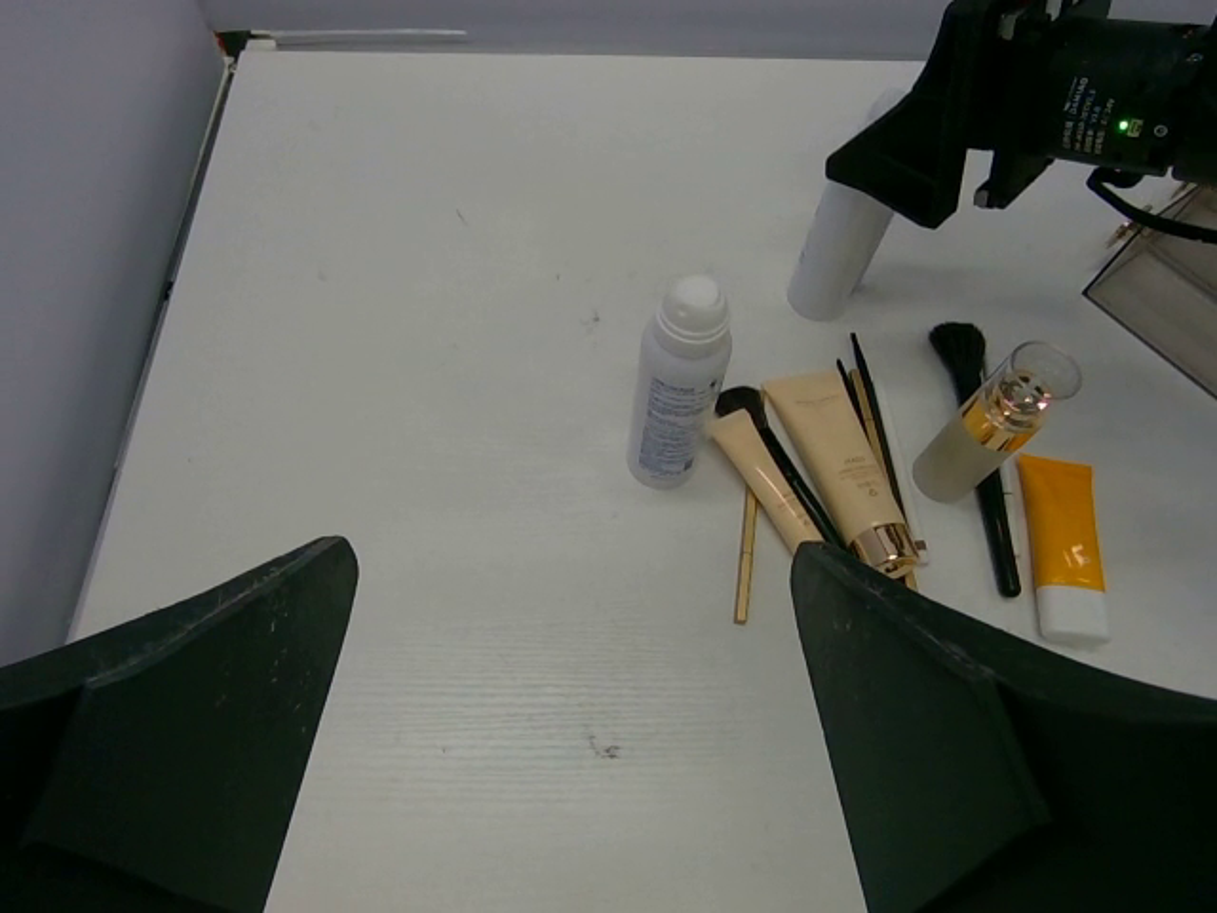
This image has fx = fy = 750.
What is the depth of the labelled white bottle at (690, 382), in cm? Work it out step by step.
Real span ≈ 4.0 cm
Edges: (638, 375), (721, 387)
Apparent span = √((721 - 638)² + (387 - 375)²) = 84 px
Distance = focal length · real span / apparent span = 750 · 4.0 / 84 = 35.7 cm
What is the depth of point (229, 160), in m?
0.560
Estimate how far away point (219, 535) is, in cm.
42.5
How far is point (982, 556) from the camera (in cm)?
43.0
